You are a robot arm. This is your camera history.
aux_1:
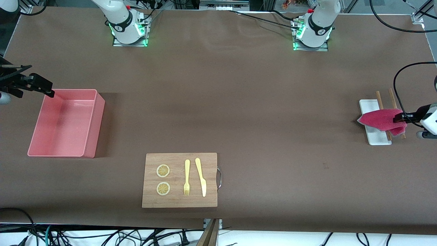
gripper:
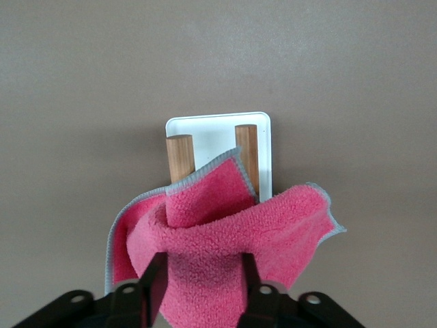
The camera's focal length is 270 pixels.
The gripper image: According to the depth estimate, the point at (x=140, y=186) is 288 mm from the camera.
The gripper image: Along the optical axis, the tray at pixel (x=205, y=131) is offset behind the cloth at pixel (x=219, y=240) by 123 mm.
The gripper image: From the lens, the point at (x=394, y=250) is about 307 mm away.
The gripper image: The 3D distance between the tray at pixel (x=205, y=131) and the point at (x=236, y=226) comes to 140 mm.
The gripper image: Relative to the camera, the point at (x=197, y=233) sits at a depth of 143 mm.
